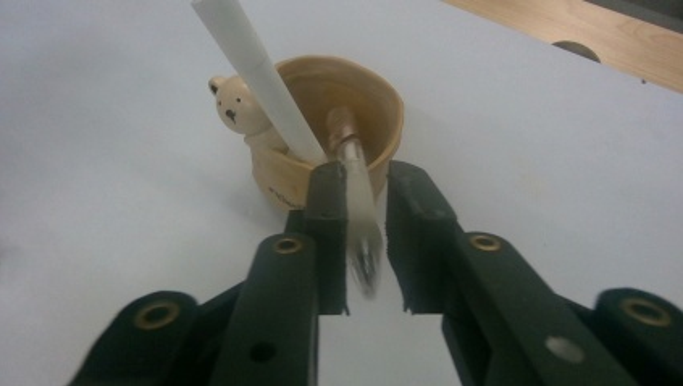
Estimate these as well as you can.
What's the depth to the pen @ column 362, row 212, in inches?

Roughly 4.2 inches

How far off is pixel column 638, row 152 from the pen @ column 362, row 212, in inches?

Roughly 10.1 inches

I'd like to know how much farther pixel column 446, row 60 is than pixel column 669, row 273 from where the camera is. [inches]

Roughly 2.7 inches

What's the distance to pixel column 638, row 152 from the camera position, in inches?

Roughly 9.9 inches

Compute the depth of pixel column 262, row 163 in camera coordinates. [inches]

Roughly 6.9 inches

How far back from the lens is pixel column 535, row 136, in inches?

Roughly 10.1 inches

Find the distance between pixel column 249, row 172 and the camera. [inches]

Roughly 9.5 inches

Camera-to-pixel column 192, row 293 range, in inches?

Roughly 8.2 inches

